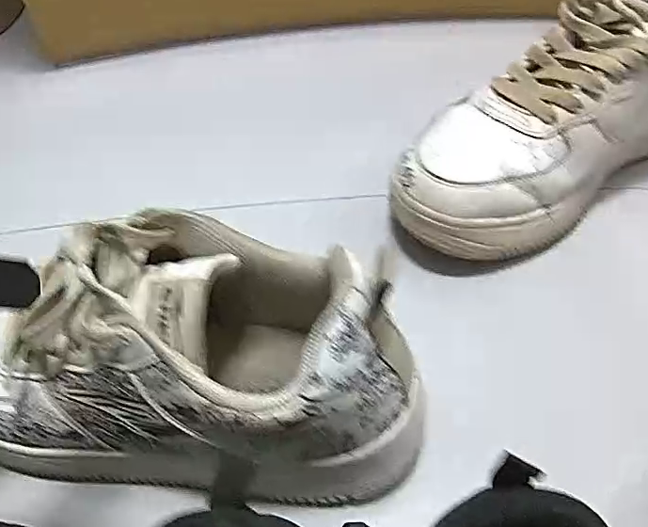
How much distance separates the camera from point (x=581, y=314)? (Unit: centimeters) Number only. 38.2
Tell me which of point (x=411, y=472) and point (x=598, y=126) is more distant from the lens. point (x=598, y=126)
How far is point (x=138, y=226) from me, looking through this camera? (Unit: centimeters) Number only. 30.7
